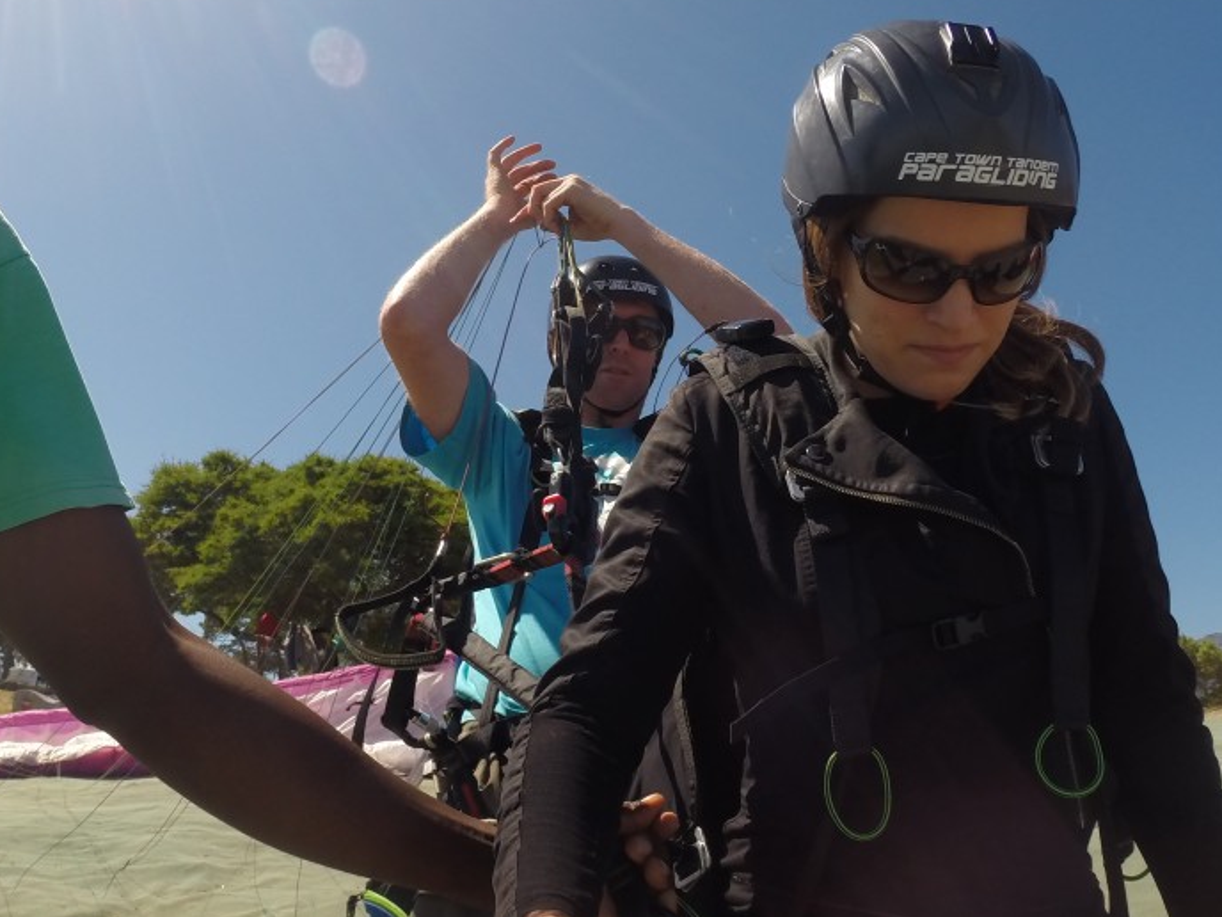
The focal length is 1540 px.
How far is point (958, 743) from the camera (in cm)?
111.8
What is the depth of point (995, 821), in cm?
111.4
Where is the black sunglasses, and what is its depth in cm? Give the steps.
Pixel: (944, 272)
Edges: (853, 260), (1041, 274)
Span in the image = √((1041 − 853)² + (274 − 260)²) = 189 px
Physical span ≈ 14.8 cm
Depth = focal length × physical span ÷ span in the image = 1540 × 14.8 ÷ 189 = 120.6 cm
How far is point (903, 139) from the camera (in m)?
1.226
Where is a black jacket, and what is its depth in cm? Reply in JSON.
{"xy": [926, 704], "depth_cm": 112.0}
